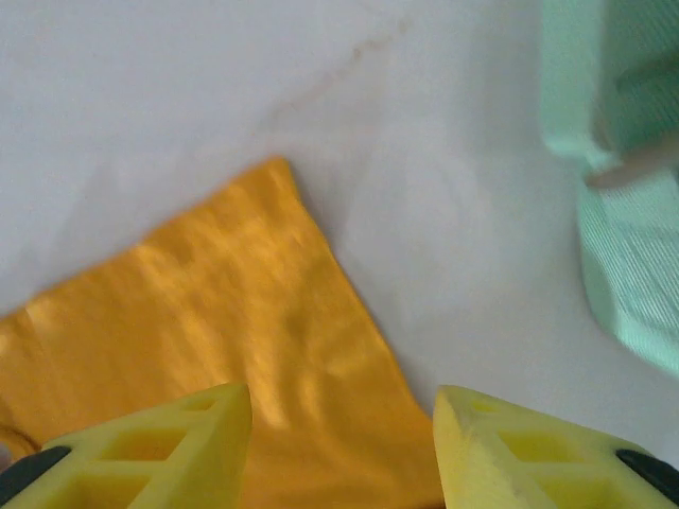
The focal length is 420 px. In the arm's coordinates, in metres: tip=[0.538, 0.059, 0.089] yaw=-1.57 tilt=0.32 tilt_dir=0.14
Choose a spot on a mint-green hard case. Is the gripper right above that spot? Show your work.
Mint-green hard case: pixel (626, 266)
Where the gripper would land: (350, 317)
Gap right in the picture ≈ 0.077 m
Gap up in the picture ≈ 0.028 m
Picture right, in the arm's axes = (cos(yaw), sin(yaw)) = (cos(-1.57), sin(-1.57)) = (0.001, -1.000)
Picture up, in the arm's axes = (-sin(yaw), cos(yaw)) = (1.000, 0.001)
Move = gap right · picture right + gap up · picture up = 0.077 · (0.001, -1.000) + 0.028 · (1.000, 0.001) = (0.028, -0.077) m
New position = tip + move = (0.538, 0.059) + (0.028, -0.077) = (0.566, -0.018) m
Length of the move = √(0.028² + (-0.077)²) = 0.082 m
Lined up (within 0.02 m)? 0.082 ≥ 0.02, so no
